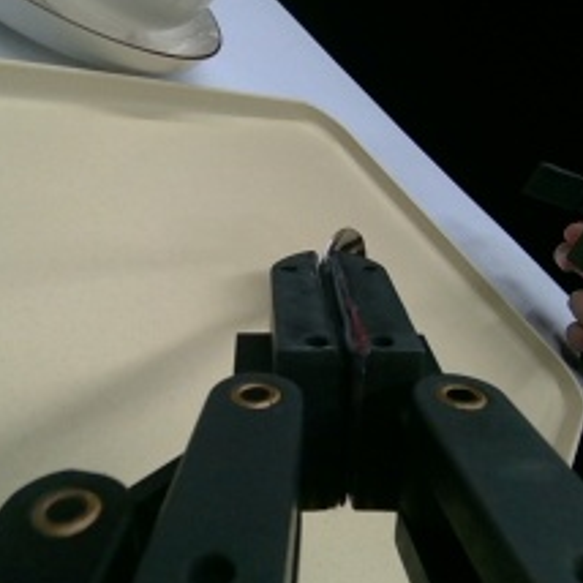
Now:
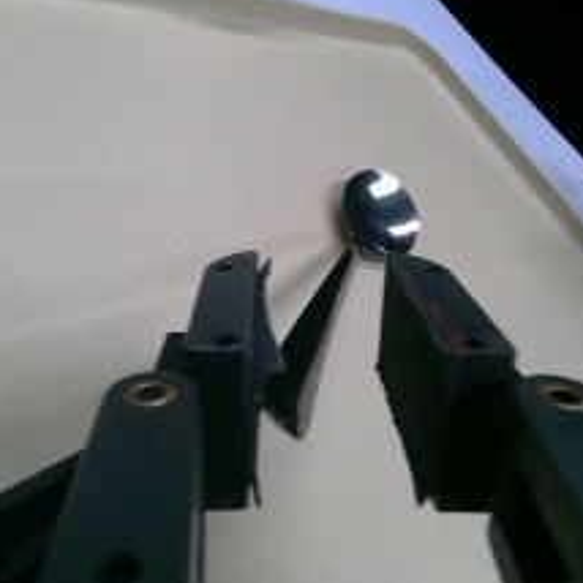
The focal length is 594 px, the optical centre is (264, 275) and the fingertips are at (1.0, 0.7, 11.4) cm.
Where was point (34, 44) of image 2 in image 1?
out of view
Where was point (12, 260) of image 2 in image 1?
out of view
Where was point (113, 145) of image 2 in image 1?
[13, 237]
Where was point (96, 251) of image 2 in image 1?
out of view
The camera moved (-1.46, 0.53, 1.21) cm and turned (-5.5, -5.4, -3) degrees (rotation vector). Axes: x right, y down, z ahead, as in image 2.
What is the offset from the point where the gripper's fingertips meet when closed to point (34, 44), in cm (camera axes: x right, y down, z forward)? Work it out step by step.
Same point in image 1: out of view, so can't triangulate
Estimated depth ≈ 18.4 cm
Right of the camera = (x − centre x) × depth ÷ focal length = (34 − 264) × 18.4 ÷ 594 = -7.1 cm
Down from the camera = (y − centre y) × depth ÷ focal length = (44 − 275) × 18.4 ÷ 594 = -7.2 cm
From the fingertips = (right, down, depth) − fingertips = (-7.1, -7.2, 18.4) − (1.0, 0.7, 11.4) = (-8.1, -7.9, 7.0) cm
Would closing now pinch that exact spot? no
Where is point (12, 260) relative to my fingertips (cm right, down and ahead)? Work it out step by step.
Same point in image 1: out of view, so can't triangulate
Estimated depth ≈ 13.6 cm
Right of the camera = (x − centre x) × depth ÷ focal length = (12 − 264) × 13.6 ÷ 594 = -5.8 cm
Down from the camera = (y − centre y) × depth ÷ focal length = (260 − 275) × 13.6 ÷ 594 = -0.3 cm
From the fingertips = (right, down, depth) − fingertips = (-5.8, -0.3, 13.6) − (1.0, 0.7, 11.4) = (-6.8, -1.0, 2.2) cm
Would closing now pinch that exact spot? no
